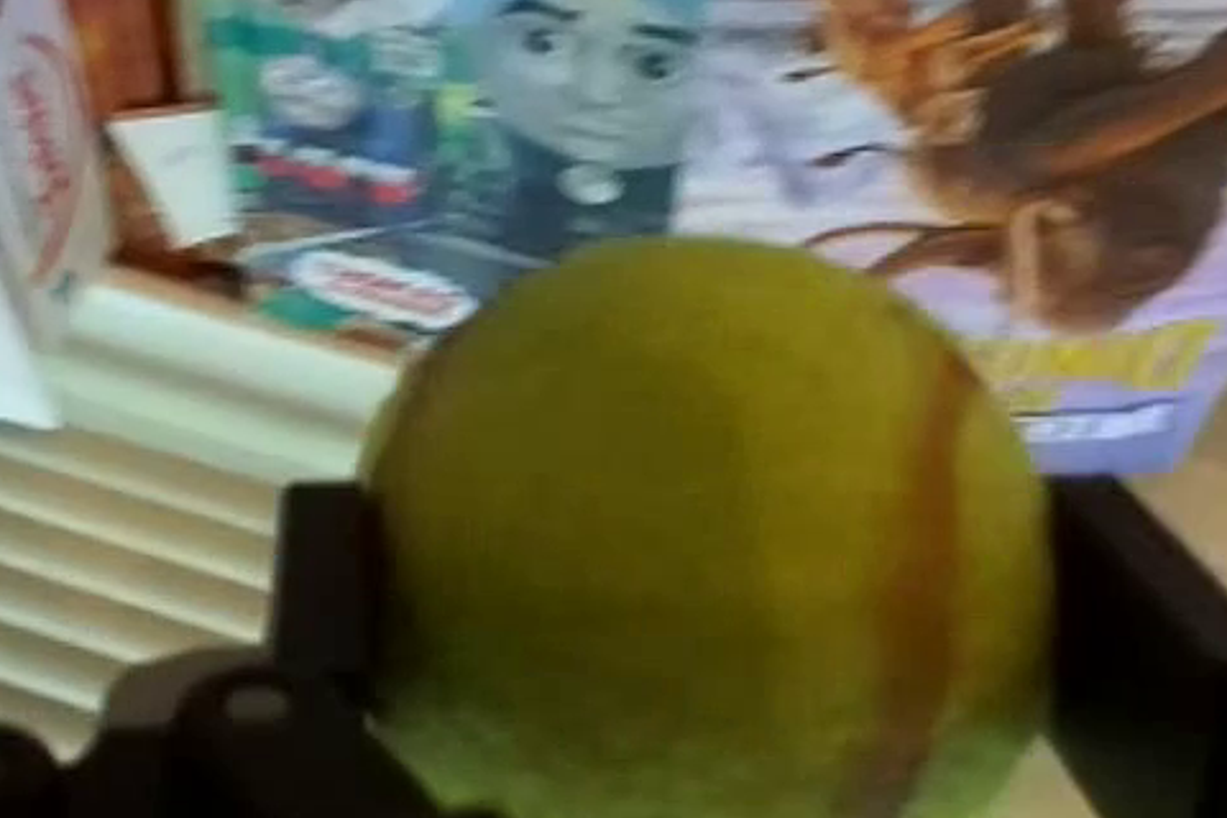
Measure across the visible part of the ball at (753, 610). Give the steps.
Physical span ≈ 5.7 cm
Opposite edges: (421, 358), (995, 794)
Span in the image = √((995 − 421)² + (794 − 358)²) = 721 px
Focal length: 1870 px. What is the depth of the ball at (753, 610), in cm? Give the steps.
Distance = focal length × physical span / span in the image = 1870 × 5.7 / 721 = 14.8 cm
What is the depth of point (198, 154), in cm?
55.5
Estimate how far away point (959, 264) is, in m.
0.470
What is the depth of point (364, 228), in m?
0.553
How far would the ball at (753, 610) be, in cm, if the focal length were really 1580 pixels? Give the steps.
Distance = focal length × physical span / span in the image = 1580 × 5.7 / 721 = 12.5 cm
